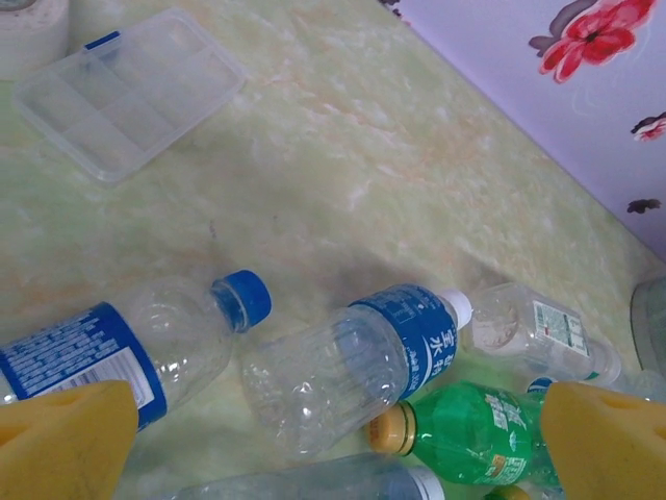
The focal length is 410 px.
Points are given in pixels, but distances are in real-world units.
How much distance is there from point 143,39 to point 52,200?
122mm

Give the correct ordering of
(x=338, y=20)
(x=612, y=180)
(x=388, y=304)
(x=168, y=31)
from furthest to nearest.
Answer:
(x=612, y=180), (x=338, y=20), (x=168, y=31), (x=388, y=304)

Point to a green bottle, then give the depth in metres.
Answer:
(475,426), 0.245 metres

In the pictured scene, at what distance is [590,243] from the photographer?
525 mm

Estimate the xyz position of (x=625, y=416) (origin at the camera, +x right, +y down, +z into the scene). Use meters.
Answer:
(0.051, 0.029, 0.070)

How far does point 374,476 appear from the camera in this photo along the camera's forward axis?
21.9cm

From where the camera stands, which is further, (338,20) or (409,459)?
(338,20)

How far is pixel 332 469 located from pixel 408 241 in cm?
18.7

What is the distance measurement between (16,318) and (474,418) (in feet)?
0.821

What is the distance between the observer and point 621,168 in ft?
1.870

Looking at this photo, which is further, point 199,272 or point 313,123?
point 313,123

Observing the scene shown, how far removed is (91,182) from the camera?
0.224 meters

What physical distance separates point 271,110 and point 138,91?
0.312 ft

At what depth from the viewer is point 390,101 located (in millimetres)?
395

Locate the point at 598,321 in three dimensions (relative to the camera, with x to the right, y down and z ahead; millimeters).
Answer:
(309, 83, 471)

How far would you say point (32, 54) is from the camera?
209mm

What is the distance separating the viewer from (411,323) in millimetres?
232

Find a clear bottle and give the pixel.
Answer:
(349, 369)

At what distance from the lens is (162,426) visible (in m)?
0.204
